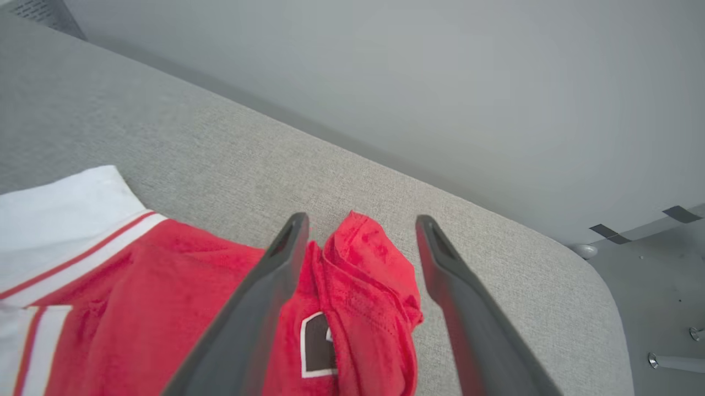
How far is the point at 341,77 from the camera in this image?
0.380 meters

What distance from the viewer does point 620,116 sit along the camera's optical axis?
0.280 m

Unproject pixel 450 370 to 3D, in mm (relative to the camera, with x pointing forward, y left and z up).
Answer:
(209, -77, -136)

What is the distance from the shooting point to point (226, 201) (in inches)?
9.18

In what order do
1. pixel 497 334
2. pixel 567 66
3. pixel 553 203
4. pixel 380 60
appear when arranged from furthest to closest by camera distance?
pixel 553 203, pixel 380 60, pixel 567 66, pixel 497 334

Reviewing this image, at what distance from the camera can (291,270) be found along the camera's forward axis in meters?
0.086

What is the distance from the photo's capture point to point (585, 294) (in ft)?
1.008

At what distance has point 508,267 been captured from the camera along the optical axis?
0.940ft

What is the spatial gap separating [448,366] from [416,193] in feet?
0.557

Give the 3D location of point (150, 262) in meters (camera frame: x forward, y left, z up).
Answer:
(0.180, 0.138, -0.044)

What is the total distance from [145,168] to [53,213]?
6.8cm

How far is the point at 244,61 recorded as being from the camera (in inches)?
16.75

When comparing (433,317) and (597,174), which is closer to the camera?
(433,317)

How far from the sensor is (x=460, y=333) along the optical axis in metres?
0.067

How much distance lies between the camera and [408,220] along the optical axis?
0.283m

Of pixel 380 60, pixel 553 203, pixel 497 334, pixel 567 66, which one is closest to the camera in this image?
pixel 497 334

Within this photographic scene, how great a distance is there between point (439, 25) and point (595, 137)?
22.5cm

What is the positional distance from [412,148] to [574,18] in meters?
0.239

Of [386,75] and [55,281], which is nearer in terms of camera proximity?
[55,281]

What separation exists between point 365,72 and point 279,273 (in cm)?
34.1

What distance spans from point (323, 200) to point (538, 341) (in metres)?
0.242

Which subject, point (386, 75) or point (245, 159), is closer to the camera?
point (245, 159)

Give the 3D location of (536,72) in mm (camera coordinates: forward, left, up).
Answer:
(281, -196, 134)
